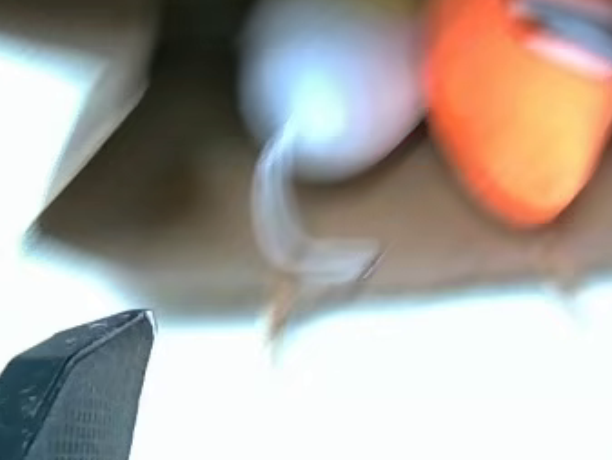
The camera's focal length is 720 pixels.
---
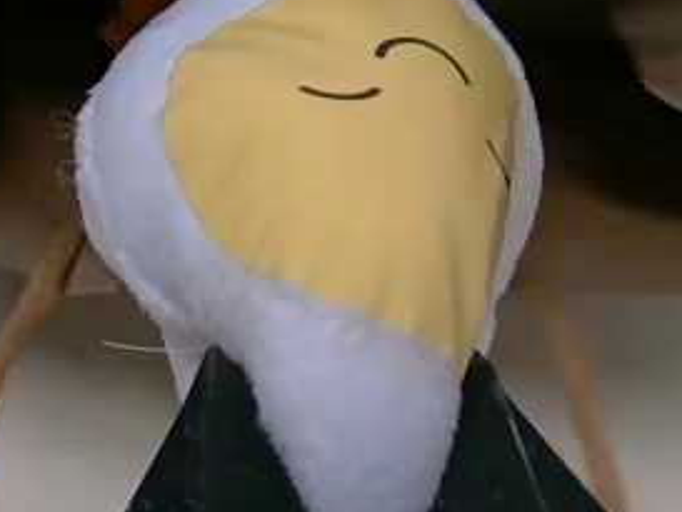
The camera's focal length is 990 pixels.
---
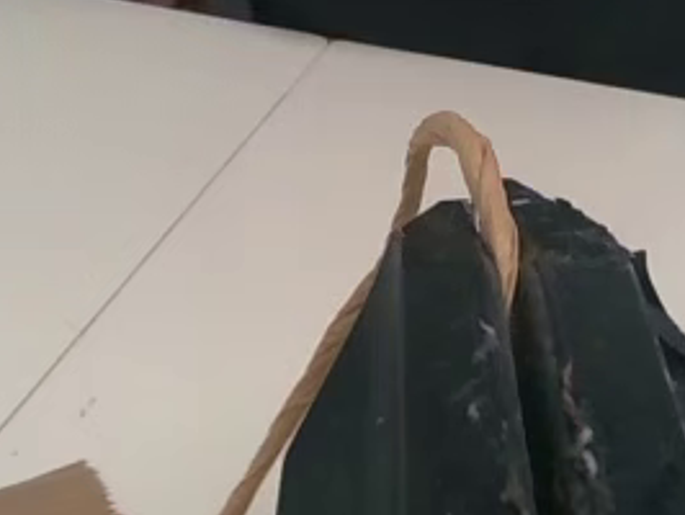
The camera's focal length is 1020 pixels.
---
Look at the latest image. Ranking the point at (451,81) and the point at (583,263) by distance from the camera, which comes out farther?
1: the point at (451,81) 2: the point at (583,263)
1
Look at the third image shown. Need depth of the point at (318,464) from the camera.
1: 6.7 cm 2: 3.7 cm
1
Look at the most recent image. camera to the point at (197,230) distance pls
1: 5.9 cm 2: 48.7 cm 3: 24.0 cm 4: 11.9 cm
2
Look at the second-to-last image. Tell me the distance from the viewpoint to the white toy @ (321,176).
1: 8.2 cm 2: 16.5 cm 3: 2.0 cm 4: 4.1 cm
1
